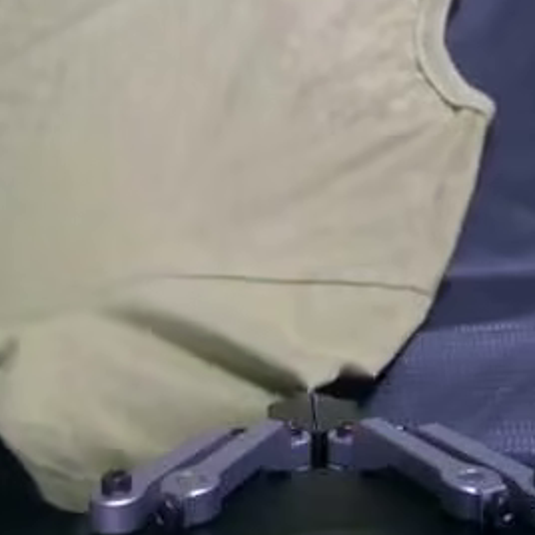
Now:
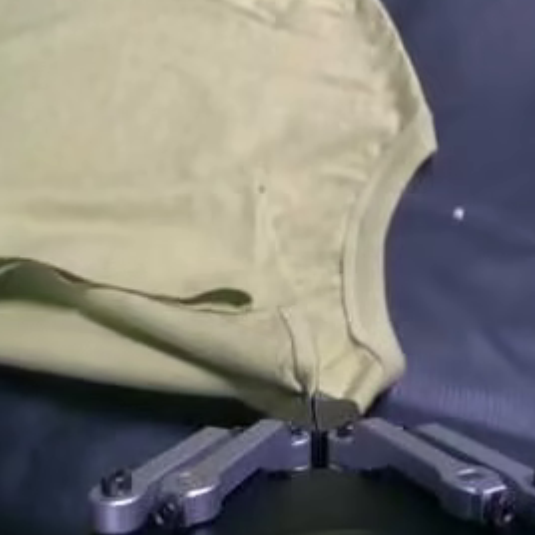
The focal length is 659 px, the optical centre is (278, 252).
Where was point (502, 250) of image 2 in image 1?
[514, 141]
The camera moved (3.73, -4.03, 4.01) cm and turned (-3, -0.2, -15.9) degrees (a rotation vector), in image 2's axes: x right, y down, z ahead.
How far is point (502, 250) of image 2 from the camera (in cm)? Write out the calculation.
Match in image 1: (514, 141)
Lens distortion: small
Corrected for the turn = (514, 141) rotated by (3, 0.2, 15.9) degrees = (545, 176)
Shift in y = 176 - 250 = -74 px
Pixels from centre = 176 - 252 = -76 px
Depth = (focal length × move down - pixels from centre × move ahead) / shift = (659 × (-4.03) - (-76) × 4.01) / (-74) = (-2655.77 - (-304.76)) / (-74) = -2351.01 / (-74) = 31.8 cm
